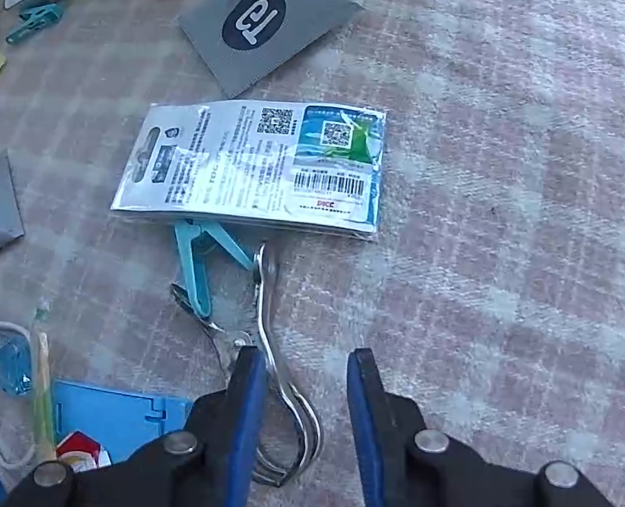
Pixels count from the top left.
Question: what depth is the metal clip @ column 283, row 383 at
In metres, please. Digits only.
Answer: 0.152

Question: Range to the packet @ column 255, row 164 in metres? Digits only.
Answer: 0.161

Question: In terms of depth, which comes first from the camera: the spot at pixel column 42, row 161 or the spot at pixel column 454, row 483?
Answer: spot at pixel column 454, row 483

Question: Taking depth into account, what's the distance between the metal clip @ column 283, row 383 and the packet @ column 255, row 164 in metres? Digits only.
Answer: 0.082

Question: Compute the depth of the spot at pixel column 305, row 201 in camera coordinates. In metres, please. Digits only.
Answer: 0.151

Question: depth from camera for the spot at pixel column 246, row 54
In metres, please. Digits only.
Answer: 0.192

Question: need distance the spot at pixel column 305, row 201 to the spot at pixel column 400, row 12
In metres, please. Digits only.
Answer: 0.111

